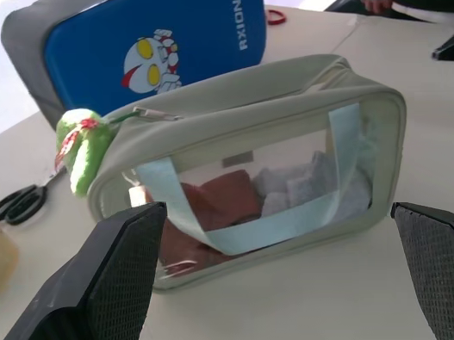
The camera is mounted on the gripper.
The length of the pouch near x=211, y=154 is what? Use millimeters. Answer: 248 mm
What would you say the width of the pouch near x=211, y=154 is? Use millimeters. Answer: 171 mm
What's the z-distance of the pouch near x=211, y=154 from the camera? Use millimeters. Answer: 244 mm
